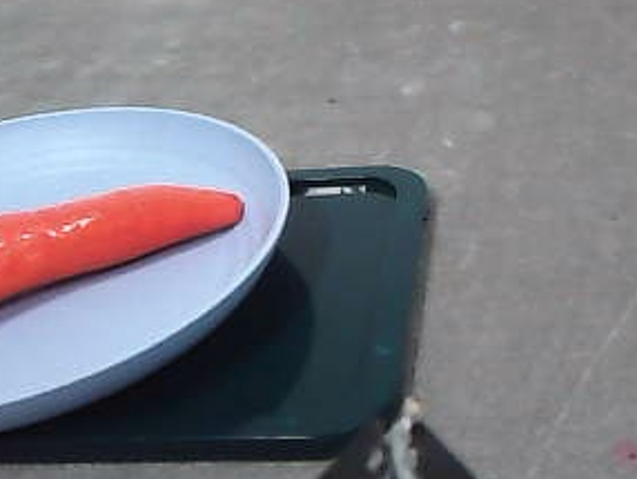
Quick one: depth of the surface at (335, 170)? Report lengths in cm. Around 42.6 cm.
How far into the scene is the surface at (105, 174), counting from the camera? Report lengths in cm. 42.5 cm, roughly.
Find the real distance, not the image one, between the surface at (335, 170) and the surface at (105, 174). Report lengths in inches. About 3.7 in.
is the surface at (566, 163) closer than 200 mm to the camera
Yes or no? no
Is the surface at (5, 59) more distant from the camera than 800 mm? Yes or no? no
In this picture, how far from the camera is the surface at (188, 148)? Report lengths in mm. Its depth is about 416 mm.
